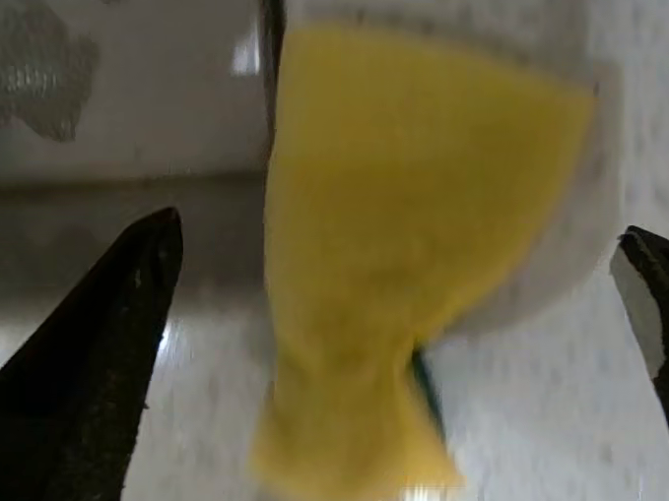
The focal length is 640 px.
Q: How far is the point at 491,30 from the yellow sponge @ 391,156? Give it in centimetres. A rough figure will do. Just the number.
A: 3
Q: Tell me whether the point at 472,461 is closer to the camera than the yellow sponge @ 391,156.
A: nope
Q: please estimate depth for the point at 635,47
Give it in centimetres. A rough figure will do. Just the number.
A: 13
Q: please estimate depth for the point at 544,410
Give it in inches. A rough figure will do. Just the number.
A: 6
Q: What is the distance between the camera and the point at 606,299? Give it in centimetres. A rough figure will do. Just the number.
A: 14
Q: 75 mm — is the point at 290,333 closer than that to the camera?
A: nope
